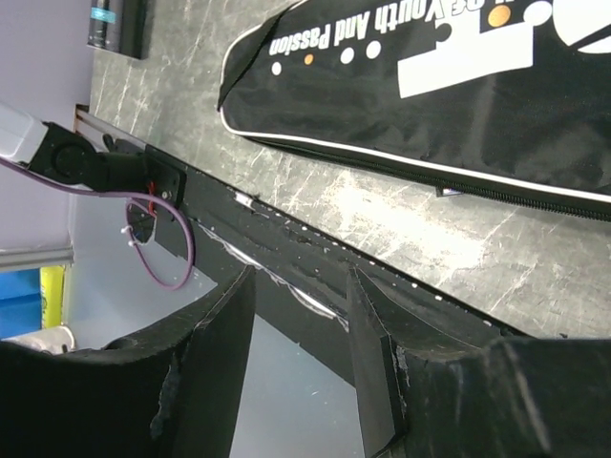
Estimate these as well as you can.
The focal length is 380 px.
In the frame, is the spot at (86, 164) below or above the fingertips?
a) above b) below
a
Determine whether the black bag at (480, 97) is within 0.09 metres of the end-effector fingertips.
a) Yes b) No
b
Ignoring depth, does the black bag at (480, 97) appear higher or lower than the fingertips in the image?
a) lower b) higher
b
